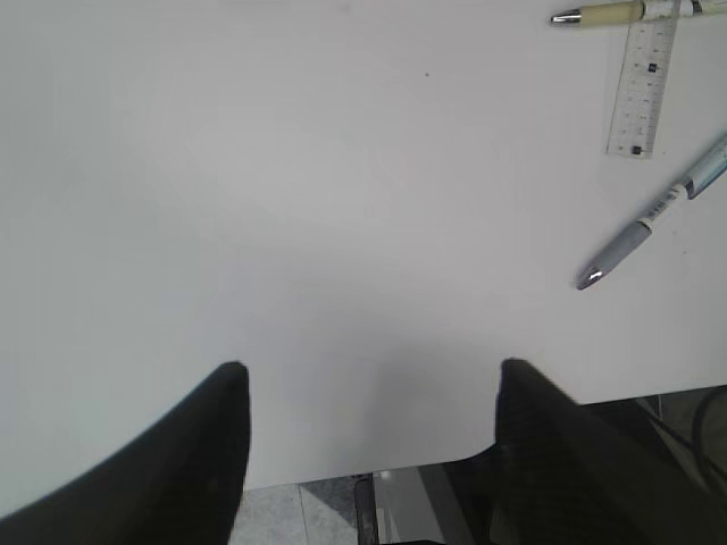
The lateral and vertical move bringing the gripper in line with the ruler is 6.7 inches right and 1.8 inches up.
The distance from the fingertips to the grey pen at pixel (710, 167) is 12.8 inches.
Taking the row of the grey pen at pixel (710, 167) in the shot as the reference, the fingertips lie below it.
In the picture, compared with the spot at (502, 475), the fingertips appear higher.
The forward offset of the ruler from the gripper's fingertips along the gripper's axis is 10.5 inches.
